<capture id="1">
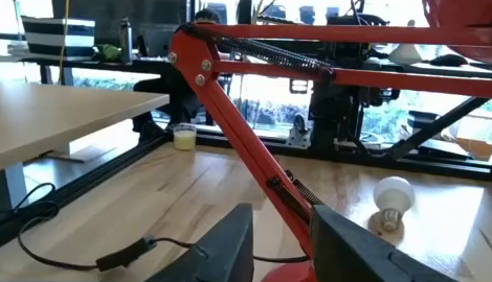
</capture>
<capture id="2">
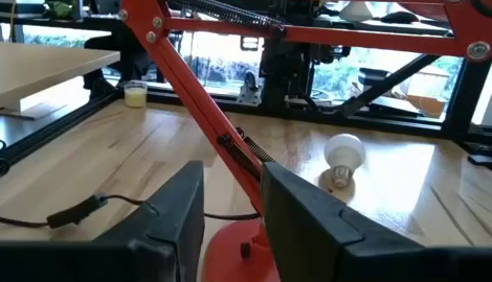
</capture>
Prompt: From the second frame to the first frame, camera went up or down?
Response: up

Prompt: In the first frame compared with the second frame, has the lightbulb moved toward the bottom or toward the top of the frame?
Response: toward the bottom

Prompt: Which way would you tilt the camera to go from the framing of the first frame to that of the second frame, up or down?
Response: down

